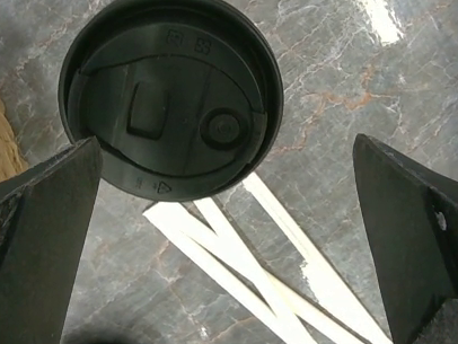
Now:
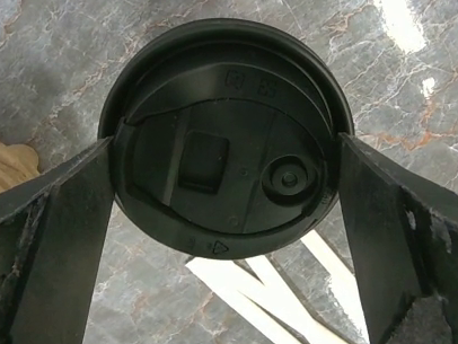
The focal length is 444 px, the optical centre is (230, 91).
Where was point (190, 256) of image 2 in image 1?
[145, 203]
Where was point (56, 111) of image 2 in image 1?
[23, 63]
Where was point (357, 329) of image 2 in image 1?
[302, 278]
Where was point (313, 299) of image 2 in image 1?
[262, 249]
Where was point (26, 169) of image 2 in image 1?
out of view
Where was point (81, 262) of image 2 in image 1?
on the gripper
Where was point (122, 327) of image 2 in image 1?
[83, 273]
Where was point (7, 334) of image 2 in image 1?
on the gripper
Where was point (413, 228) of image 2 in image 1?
on the gripper
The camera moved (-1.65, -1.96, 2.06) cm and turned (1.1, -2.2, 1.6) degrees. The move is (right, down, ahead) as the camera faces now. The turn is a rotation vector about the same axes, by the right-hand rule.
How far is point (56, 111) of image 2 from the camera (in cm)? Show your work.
Same point in image 1: (23, 63)
Lens distortion: small
Without the rotation = (23, 63) rotated by (-1.1, 2.2, -1.6) degrees = (43, 77)
Shift in y = 77 - 111 = -34 px
Pixels from centre = 77 - 91 = -14 px
Depth = (focal length × move down - pixels from centre × move ahead) / shift = (444 × (-1.96) - (-14) × 2.06) / (-34) = (-870.24 - (-28.84)) / (-34) = -841.4 / (-34) = 24.7 cm
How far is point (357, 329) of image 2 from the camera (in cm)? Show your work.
Same point in image 1: (302, 278)
Lens distortion: small
Without the rotation = (302, 278) rotated by (-1.1, 2.2, -1.6) degrees = (326, 287)
Shift in y = 287 - 329 = -42 px
Pixels from centre = 287 - 91 = 196 px
Depth = (focal length × move down - pixels from centre × move ahead) / shift = (444 × (-1.96) - 196 × 2.06) / (-42) = (-870.24 - 403.76) / (-42) = -1274 / (-42) = 30.3 cm
